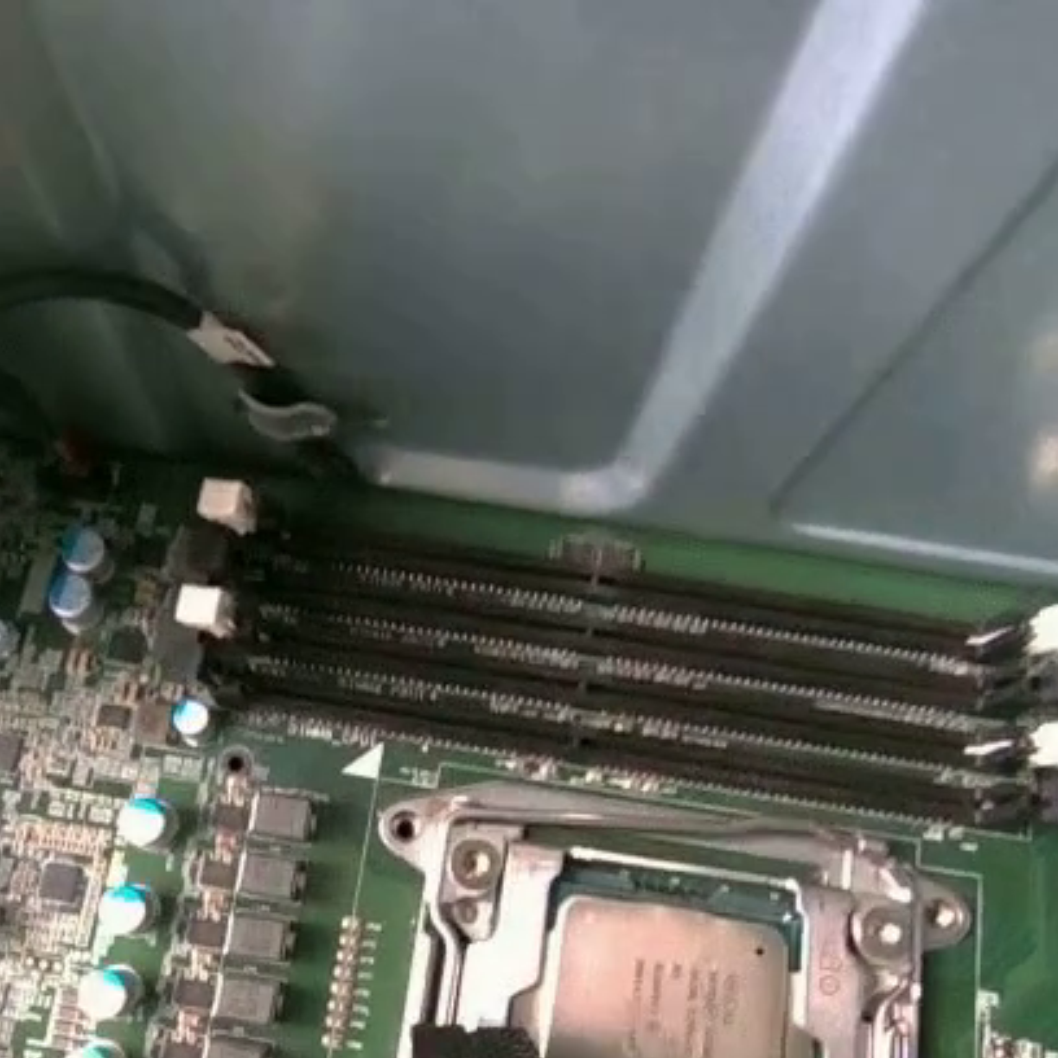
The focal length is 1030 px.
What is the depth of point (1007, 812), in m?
0.17
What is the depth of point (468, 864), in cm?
17.6
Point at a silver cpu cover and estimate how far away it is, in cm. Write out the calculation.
Position in the image: (709, 973)
Opposite edges: (414, 960), (916, 1024)
Size in the image = √((916 − 414)² + (1024 − 960)²) = 506 px
Actual size ≈ 8.3 cm
Distance = focal length × actual size ÷ size in the image = 1030 × 8.3 ÷ 506 = 16.9 cm
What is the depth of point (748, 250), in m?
0.12
